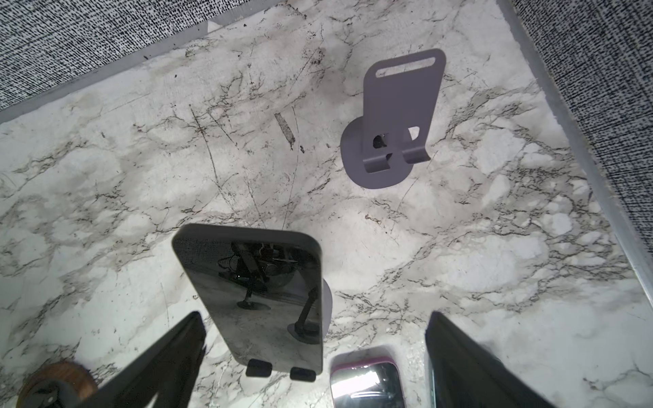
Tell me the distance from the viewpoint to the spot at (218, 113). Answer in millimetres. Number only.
279

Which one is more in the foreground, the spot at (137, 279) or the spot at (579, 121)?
spot at (137, 279)

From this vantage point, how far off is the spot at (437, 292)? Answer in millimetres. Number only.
247

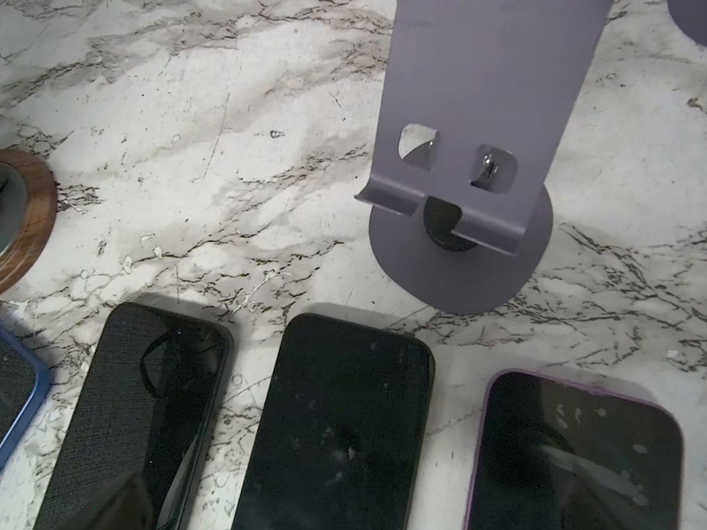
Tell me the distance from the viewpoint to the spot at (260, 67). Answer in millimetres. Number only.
266

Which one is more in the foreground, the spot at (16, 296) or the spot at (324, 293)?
spot at (324, 293)

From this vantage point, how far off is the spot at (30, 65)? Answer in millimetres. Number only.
309

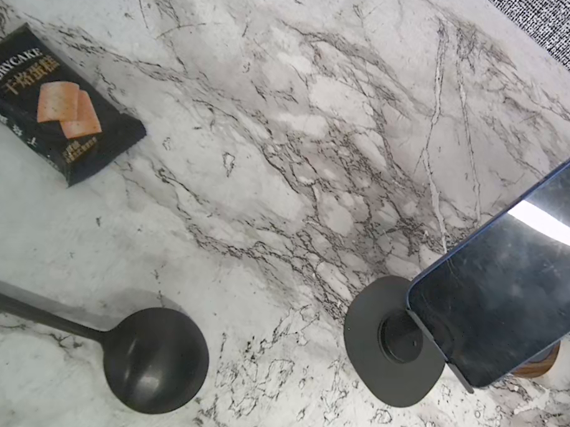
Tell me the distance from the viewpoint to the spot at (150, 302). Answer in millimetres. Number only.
232

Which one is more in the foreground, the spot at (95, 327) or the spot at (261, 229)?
spot at (95, 327)

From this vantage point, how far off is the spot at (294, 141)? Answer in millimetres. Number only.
302

